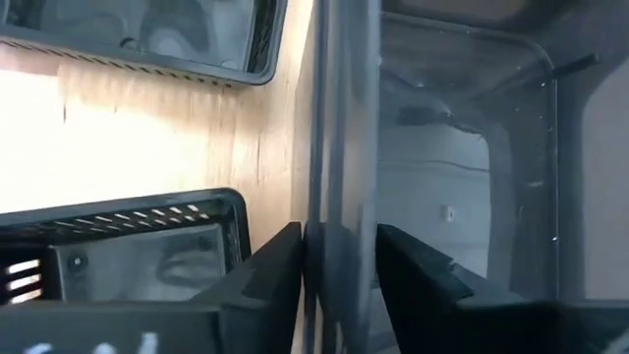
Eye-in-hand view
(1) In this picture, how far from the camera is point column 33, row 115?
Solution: 0.167m.
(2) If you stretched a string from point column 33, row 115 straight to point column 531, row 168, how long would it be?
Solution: 0.312m.
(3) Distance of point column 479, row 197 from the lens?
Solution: 0.220m.
